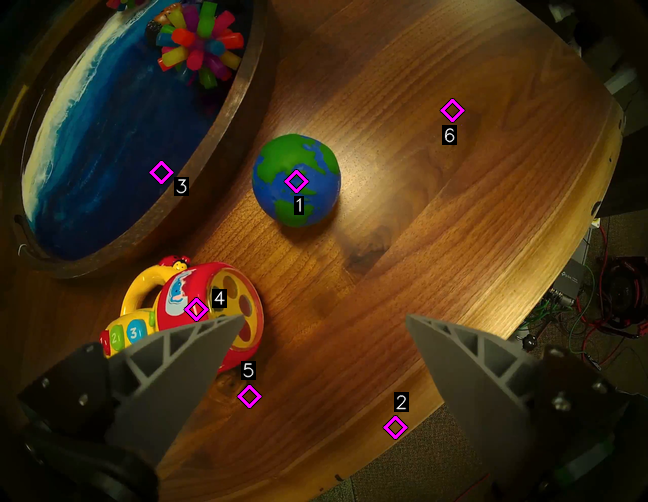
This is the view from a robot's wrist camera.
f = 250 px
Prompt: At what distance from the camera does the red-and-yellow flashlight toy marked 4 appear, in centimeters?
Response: 13.9 cm.

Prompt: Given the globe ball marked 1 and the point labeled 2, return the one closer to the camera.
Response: The globe ball marked 1.

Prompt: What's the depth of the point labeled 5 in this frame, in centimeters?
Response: 21.3 cm.

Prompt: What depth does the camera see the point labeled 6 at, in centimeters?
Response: 20.2 cm.

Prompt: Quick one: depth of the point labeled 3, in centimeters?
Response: 21.0 cm.

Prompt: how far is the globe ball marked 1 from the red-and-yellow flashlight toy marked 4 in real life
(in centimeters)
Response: 9.7 cm.

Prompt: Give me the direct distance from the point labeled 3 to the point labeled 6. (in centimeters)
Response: 27.0 cm.

